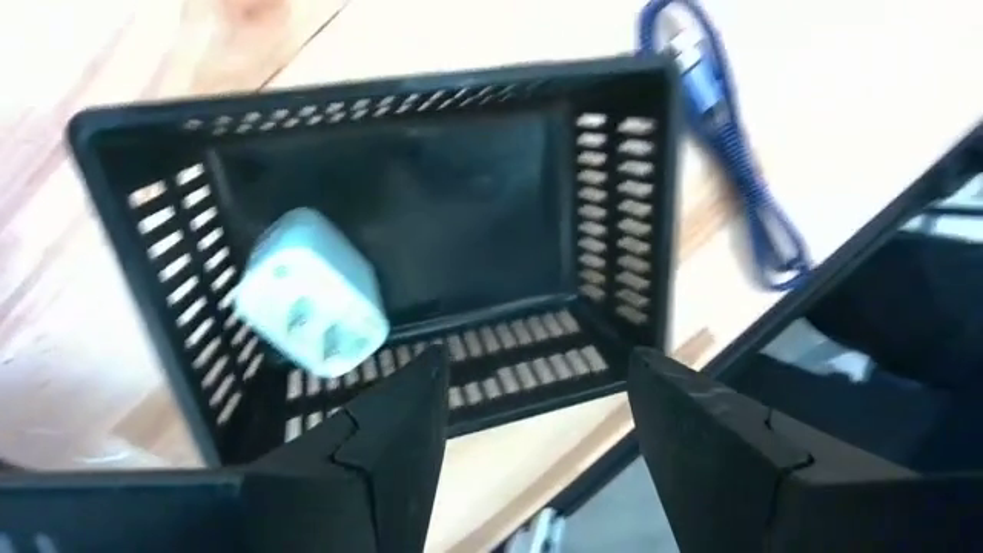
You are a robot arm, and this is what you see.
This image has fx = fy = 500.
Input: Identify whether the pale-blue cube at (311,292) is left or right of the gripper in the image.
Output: left
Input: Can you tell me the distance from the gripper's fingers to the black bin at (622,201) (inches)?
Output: 3.2 in
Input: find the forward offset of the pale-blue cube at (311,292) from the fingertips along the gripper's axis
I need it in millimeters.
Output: 30 mm
